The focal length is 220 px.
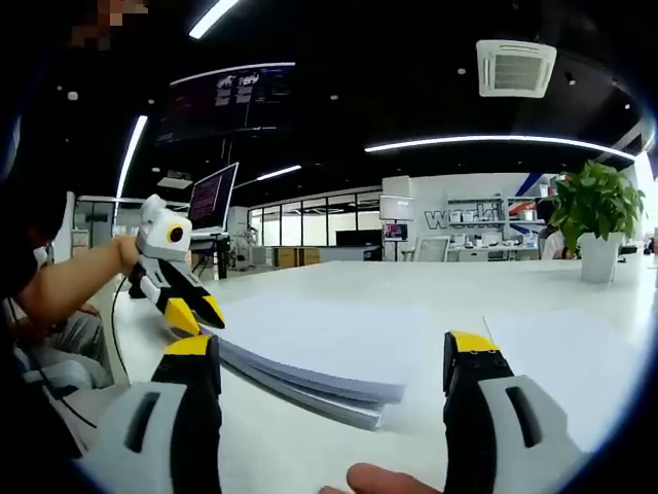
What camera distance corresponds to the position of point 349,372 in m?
0.151

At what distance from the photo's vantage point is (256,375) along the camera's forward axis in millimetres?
152

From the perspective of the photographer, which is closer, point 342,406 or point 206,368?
point 206,368

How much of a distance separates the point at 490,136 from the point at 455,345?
4116 mm

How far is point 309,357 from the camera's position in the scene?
17.7cm

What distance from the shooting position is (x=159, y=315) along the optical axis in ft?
0.906

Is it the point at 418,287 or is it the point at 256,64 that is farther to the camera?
the point at 256,64

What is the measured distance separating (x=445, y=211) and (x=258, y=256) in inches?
197.76

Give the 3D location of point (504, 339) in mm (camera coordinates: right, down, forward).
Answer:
(206, 112, 175)

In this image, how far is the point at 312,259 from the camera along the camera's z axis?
18.794 feet

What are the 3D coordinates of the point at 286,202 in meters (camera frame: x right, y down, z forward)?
(-1.222, -1.176, 5.957)

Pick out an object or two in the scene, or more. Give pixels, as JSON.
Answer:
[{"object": "white table", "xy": [576, 298]}]

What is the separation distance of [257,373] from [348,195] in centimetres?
584.0

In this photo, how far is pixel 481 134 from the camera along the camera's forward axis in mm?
2654

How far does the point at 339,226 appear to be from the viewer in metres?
5.927

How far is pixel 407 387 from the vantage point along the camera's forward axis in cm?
13.9

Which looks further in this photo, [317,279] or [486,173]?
[486,173]

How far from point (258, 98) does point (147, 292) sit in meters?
0.772
